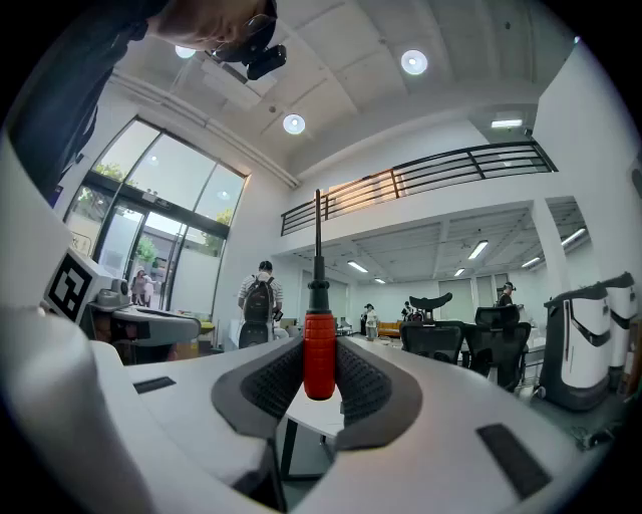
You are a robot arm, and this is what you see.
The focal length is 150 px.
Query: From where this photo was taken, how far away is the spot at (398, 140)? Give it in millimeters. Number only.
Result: 2647
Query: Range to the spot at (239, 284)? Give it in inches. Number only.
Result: 117.6
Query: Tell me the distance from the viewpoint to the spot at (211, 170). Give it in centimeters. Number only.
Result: 286.1
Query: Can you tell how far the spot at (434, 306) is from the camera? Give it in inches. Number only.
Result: 36.2
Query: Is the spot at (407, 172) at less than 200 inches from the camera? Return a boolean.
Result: True
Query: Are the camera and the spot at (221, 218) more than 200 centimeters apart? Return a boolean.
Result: True
